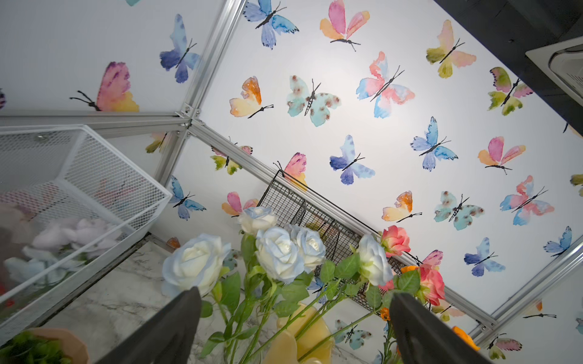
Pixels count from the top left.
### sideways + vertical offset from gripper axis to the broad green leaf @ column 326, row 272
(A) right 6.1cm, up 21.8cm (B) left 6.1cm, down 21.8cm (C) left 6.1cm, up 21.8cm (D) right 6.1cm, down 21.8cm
D

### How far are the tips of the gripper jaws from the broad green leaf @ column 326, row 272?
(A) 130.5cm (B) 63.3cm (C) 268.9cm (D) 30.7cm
D

